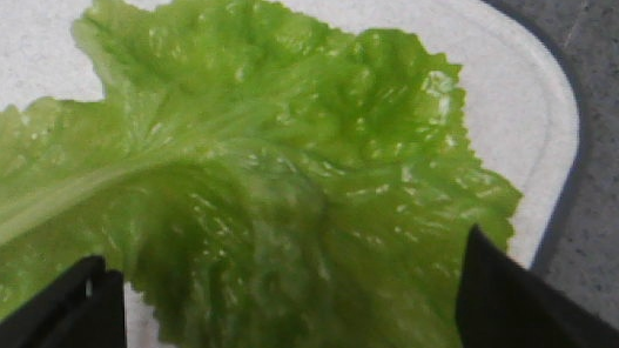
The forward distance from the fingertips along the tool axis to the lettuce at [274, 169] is 0.030m.
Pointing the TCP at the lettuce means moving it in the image up.
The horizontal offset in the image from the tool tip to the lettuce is 0.004m left.
